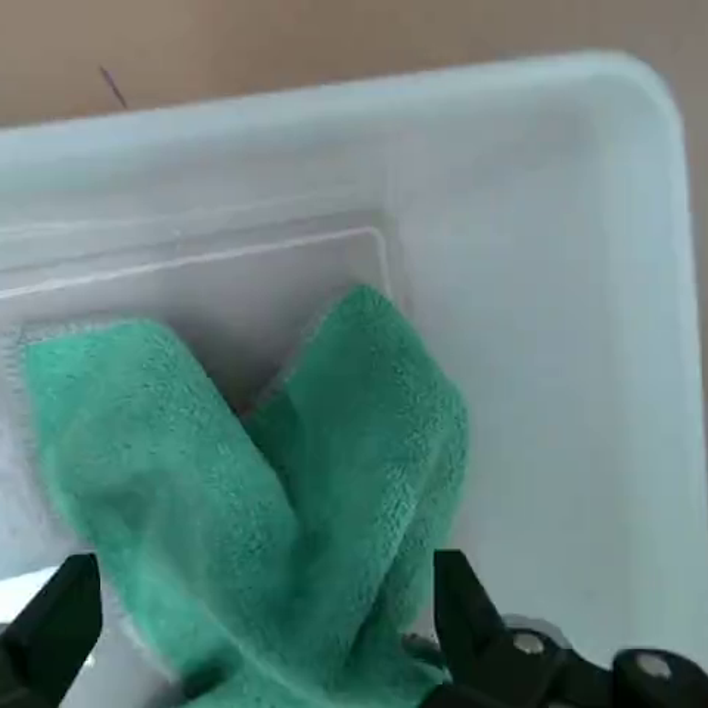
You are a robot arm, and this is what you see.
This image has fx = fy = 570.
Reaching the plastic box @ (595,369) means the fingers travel 5 inches right, 2 inches up and 3 inches forward.
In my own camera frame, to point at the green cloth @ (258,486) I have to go up.
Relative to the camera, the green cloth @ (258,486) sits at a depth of 6 inches.
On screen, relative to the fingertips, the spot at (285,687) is lower.
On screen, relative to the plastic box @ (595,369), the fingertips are lower.
